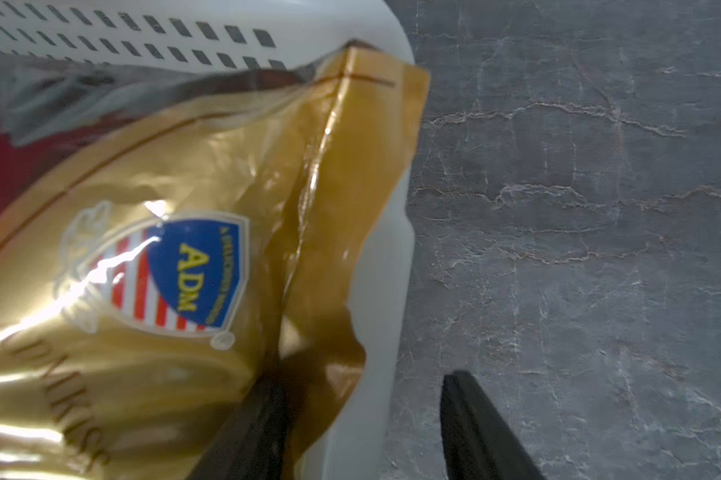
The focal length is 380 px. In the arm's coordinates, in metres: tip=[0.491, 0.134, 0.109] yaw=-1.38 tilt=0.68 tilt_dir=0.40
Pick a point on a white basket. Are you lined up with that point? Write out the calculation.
White basket: pixel (9, 10)
Going straight down, the gripper lands at: (398, 341)
Gap right in the picture ≈ -0.139 m
Gap up in the picture ≈ 0.122 m
Picture right, in the arm's axes = (cos(yaw), sin(yaw)) = (cos(-1.38), sin(-1.38)) = (0.190, -0.982)
Picture up, in the arm's axes = (-sin(yaw), cos(yaw)) = (0.982, 0.190)
Move = gap right × picture right + gap up × picture up = -0.139 × (0.190, -0.982) + 0.122 × (0.982, 0.190) = (0.093, 0.160) m
Goal = tip + move = (0.491, 0.134) + (0.093, 0.160) = (0.584, 0.294) m
Length of the move = √(0.093² + 0.160²) = 0.185 m
Lined up (within 0.02 m)? 0.185 ≥ 0.02, so no
